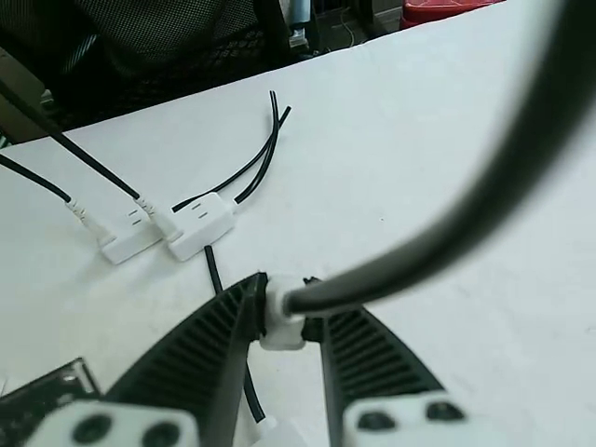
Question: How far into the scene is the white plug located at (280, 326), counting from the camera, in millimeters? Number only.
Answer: 121

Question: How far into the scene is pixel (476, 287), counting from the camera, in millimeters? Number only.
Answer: 229

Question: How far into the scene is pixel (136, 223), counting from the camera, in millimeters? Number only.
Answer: 308

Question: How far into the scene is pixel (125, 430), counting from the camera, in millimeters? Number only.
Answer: 70

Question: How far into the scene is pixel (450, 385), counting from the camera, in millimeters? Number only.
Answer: 204

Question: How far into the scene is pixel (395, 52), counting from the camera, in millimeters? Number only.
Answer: 370

